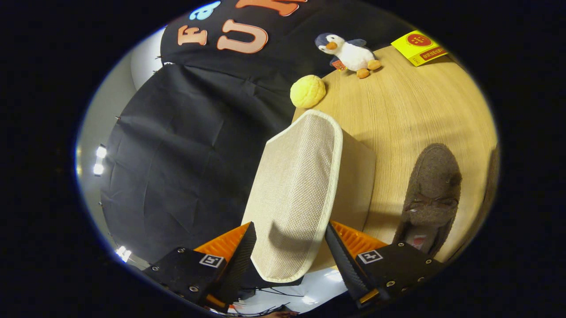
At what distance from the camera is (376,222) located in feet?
0.766

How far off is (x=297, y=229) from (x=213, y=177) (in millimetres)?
826

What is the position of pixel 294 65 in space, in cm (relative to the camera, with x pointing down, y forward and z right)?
(-68.8, 67.3, 4.6)

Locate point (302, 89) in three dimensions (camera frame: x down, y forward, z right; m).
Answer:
(-0.347, 0.507, 0.063)

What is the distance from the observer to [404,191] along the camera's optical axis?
205mm

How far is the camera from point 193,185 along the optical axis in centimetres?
73.6

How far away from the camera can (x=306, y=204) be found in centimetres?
13.3

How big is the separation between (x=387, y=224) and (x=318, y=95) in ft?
1.811

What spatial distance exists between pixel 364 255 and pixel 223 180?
895mm

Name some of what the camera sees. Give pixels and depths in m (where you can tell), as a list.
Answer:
- yellow packet [418,47]
- plush penguin [349,54]
- yellow bun-shaped toy [308,91]: 0.503 m
- wooden table [420,110]

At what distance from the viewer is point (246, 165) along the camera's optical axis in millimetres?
928

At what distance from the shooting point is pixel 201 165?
784 mm

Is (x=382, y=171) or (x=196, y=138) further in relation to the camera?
(x=196, y=138)

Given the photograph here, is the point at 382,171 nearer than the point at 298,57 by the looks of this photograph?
Yes

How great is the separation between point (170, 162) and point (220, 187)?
1.261 ft

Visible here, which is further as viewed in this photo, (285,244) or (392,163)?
(392,163)

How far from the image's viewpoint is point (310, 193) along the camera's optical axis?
0.135 metres

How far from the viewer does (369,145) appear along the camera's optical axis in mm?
316
